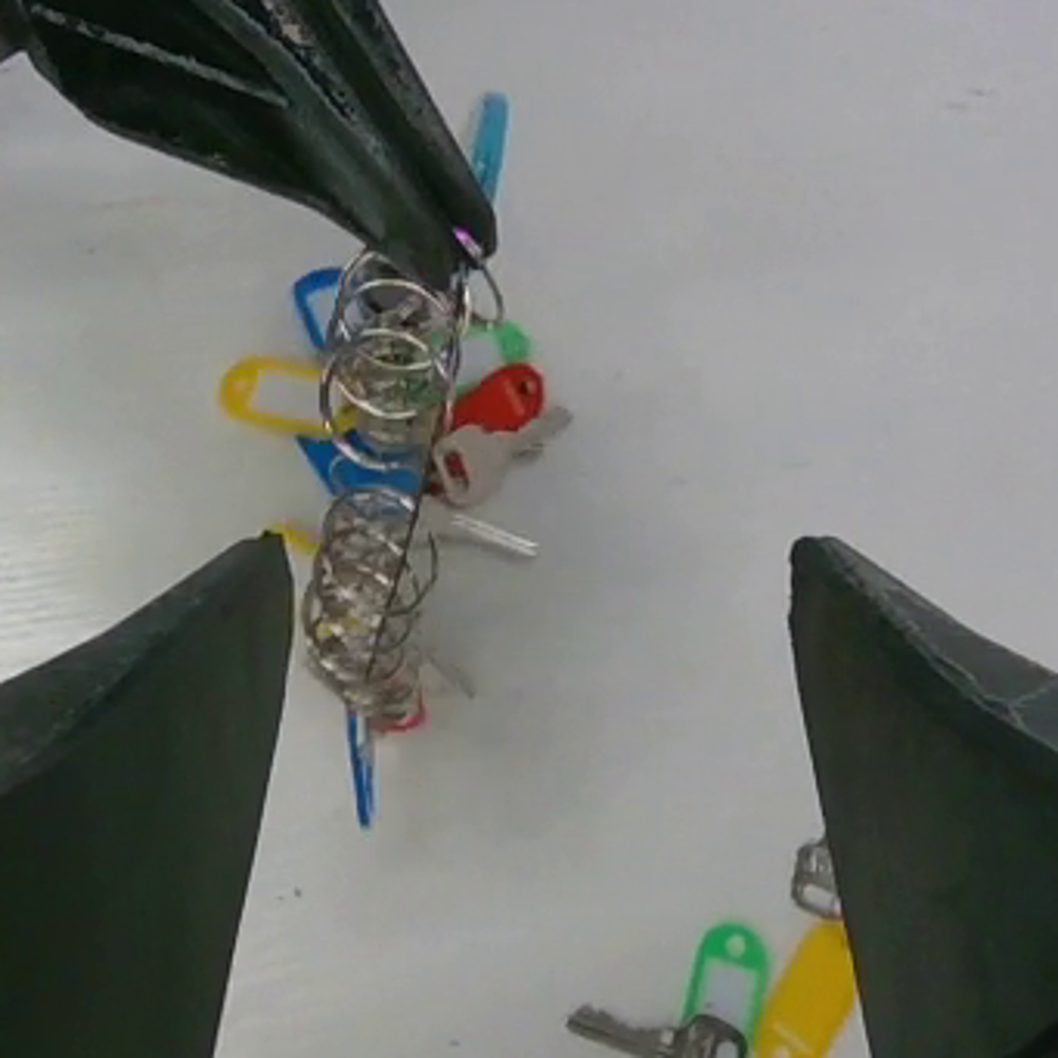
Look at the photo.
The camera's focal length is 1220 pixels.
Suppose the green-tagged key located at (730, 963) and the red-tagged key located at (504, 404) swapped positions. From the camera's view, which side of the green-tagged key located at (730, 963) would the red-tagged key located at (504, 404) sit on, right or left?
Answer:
right
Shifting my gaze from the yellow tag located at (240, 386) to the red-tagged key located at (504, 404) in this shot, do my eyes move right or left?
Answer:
right
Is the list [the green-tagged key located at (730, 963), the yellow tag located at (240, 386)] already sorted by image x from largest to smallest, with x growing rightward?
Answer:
yes
